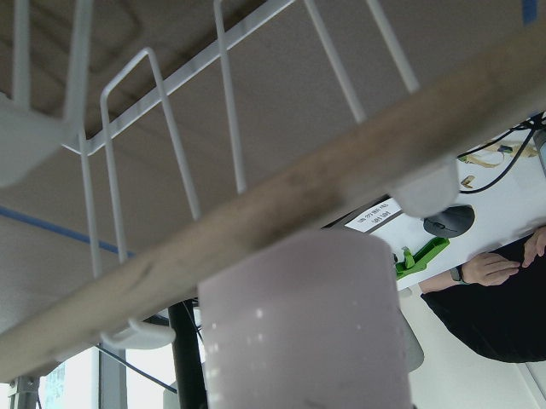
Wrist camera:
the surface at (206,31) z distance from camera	22.5 cm
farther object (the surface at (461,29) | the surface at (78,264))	the surface at (78,264)
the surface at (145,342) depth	16.9 cm
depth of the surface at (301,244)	8.8 cm
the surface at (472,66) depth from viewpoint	6.5 cm
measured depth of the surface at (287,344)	8.4 cm
